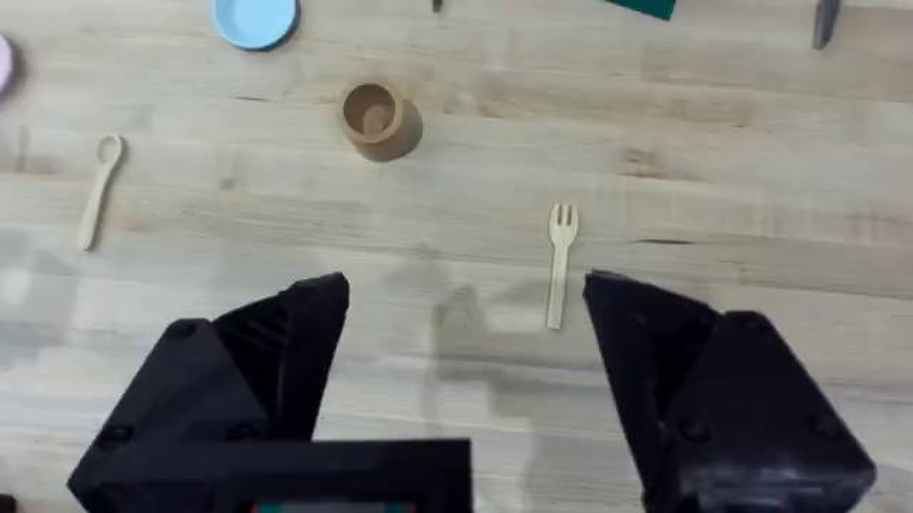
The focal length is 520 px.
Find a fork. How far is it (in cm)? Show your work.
Position in the image: (565, 215)
Edges: (561, 324), (564, 206)
Apparent span = sqrt((564 - 561)**2 + (324 - 206)**2) = 118 px
True span ~ 10.7 cm
Distance from the camera = focal length * true span / apparent span = 520 * 10.7 / 118 = 47.2 cm
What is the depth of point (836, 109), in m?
0.48
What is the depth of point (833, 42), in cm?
48.9
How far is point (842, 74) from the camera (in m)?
0.49
